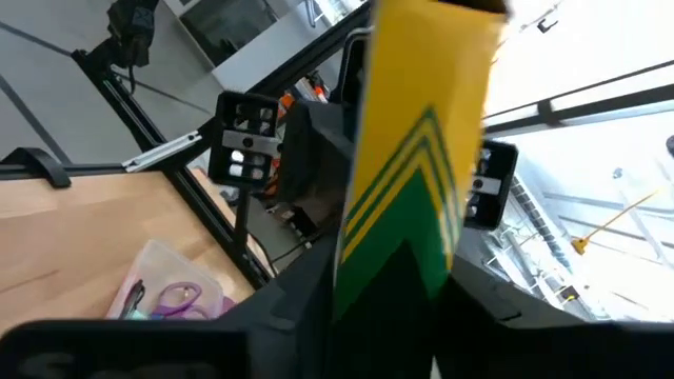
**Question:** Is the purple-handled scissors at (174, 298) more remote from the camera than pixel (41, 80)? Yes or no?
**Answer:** No

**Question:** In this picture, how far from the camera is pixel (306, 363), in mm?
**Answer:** The camera is 65 mm from pixel (306, 363).

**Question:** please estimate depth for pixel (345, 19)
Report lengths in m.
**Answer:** The camera is 0.654 m from pixel (345, 19).

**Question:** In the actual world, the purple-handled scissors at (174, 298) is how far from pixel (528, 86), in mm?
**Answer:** They're about 3465 mm apart.

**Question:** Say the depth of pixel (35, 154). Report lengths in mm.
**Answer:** 403 mm, roughly.

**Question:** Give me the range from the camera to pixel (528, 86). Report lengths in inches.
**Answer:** About 121.8 in from the camera.

